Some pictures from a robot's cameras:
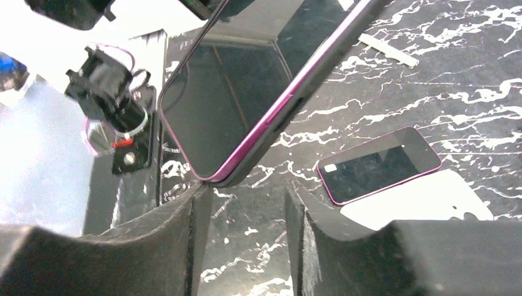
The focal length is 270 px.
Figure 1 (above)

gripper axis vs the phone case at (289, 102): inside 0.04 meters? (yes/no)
No
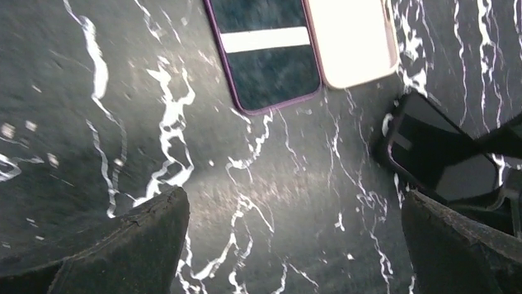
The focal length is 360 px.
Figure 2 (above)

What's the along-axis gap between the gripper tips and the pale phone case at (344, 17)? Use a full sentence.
Counting only the direction the gripper points, the pale phone case at (344, 17) is ahead of the jaw tips by 0.189 meters.
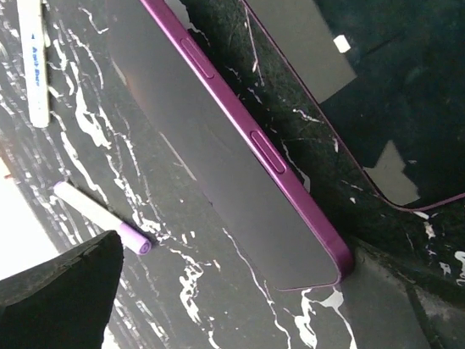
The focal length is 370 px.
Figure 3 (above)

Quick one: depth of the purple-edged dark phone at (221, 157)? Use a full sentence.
The camera's distance to the purple-edged dark phone at (221, 157) comes out to 0.146 meters.
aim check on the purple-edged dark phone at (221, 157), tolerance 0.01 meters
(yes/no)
No
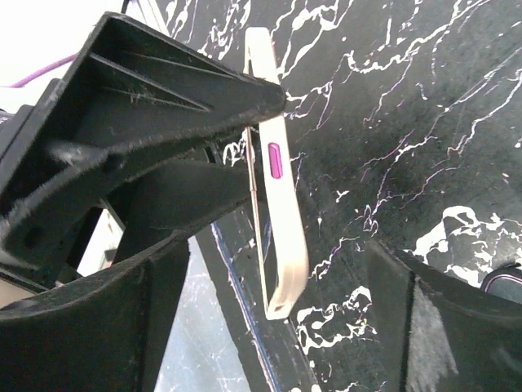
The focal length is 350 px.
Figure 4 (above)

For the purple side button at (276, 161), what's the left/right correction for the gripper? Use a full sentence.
The horizontal offset in the image from the tool tip to the purple side button at (276, 161) is 0.001 meters to the right.
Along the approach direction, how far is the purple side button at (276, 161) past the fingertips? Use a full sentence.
Counting only the direction the gripper points, the purple side button at (276, 161) is ahead of the jaw tips by 0.024 meters.
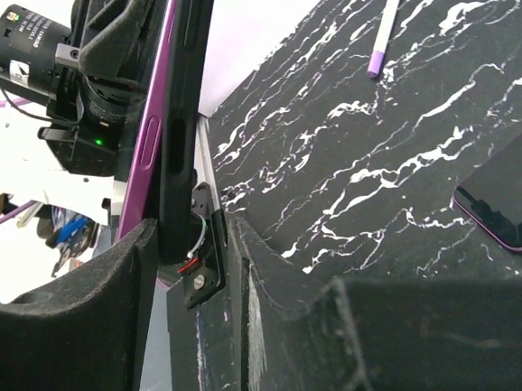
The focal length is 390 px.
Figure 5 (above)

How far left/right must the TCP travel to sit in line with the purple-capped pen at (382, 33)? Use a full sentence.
In the left-right direction, the purple-capped pen at (382, 33) is displaced from the claw by 0.213 meters to the right.
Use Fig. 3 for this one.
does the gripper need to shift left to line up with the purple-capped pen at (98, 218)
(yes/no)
Yes
